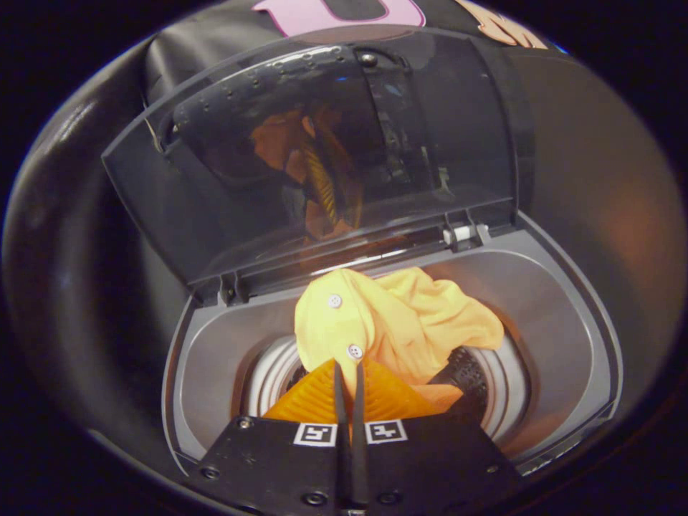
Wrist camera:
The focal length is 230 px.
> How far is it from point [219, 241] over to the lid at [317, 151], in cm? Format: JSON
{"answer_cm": 12}
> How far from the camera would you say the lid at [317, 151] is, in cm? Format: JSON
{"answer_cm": 15}
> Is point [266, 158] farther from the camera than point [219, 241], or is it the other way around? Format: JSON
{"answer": "point [219, 241]"}
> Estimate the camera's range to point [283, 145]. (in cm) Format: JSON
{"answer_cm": 14}
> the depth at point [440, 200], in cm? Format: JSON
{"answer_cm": 17}
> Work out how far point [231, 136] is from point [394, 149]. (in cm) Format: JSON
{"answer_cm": 12}
